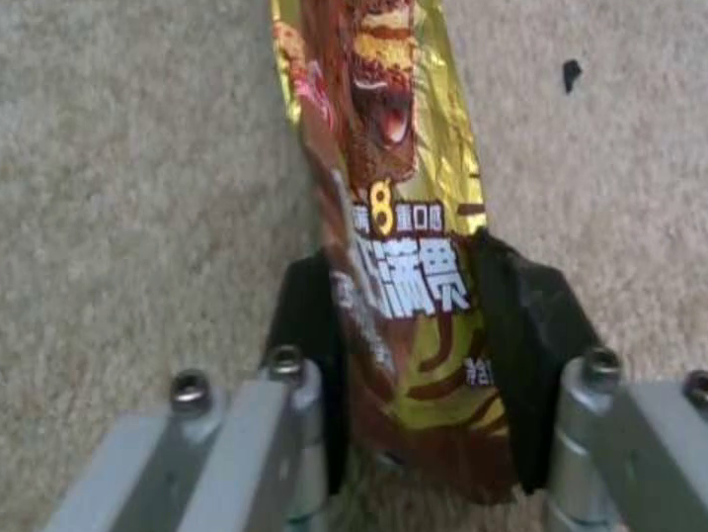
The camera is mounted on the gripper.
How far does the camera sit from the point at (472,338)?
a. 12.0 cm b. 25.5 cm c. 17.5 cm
a
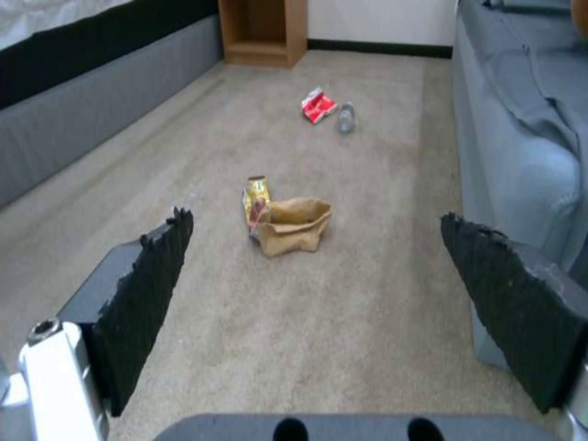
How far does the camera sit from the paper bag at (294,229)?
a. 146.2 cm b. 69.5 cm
b
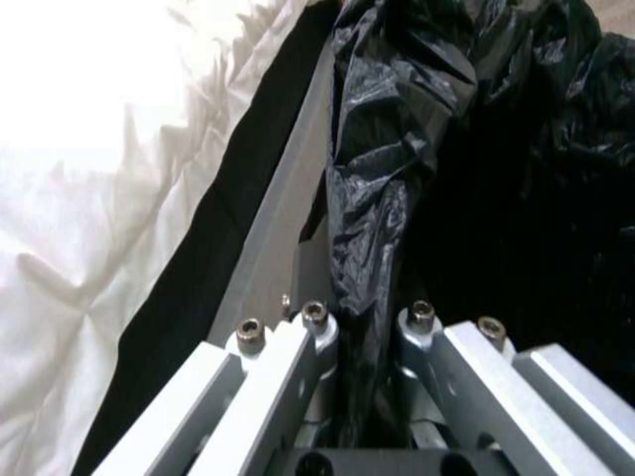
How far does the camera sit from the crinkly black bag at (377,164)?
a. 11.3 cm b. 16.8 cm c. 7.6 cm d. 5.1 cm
a
